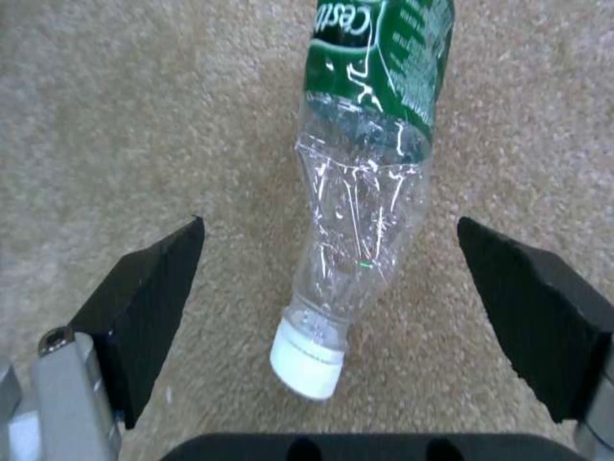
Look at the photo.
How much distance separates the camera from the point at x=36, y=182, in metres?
0.213 metres
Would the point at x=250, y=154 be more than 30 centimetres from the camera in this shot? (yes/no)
no
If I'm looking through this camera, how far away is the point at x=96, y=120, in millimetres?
214 millimetres
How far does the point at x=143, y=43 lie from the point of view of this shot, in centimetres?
22.0 centimetres
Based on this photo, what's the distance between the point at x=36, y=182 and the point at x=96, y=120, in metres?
0.052 metres
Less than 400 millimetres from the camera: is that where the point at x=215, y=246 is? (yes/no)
yes
